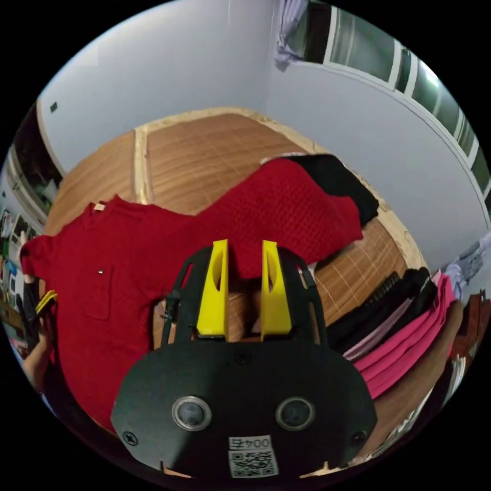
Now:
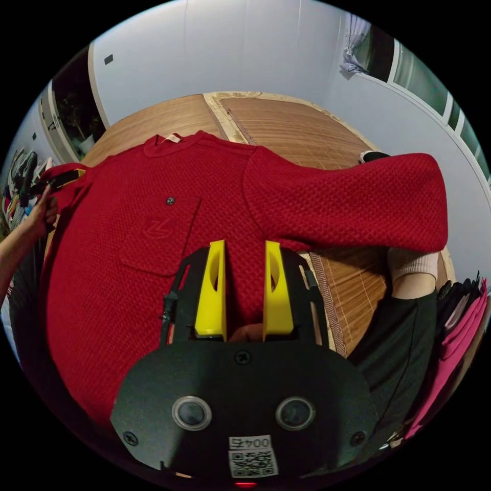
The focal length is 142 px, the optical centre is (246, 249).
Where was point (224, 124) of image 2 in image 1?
[138, 174]
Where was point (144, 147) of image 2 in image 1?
[84, 218]
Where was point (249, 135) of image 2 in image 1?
[152, 185]
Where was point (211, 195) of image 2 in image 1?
[119, 263]
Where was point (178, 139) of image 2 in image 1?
[103, 207]
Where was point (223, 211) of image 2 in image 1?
[124, 275]
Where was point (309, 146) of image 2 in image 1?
[204, 177]
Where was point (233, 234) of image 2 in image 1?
[129, 291]
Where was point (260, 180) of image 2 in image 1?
[143, 244]
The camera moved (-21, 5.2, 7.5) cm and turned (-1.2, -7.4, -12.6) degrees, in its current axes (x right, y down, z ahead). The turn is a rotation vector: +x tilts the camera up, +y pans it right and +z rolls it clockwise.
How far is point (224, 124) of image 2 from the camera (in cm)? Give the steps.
Same point in image 1: (138, 174)
Lens distortion: too large to triangulate
Depth by eye ≈ 36.7 cm
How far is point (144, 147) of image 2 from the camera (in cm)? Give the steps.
Same point in image 1: (84, 218)
Lens distortion: too large to triangulate
Depth by eye ≈ 29.0 cm
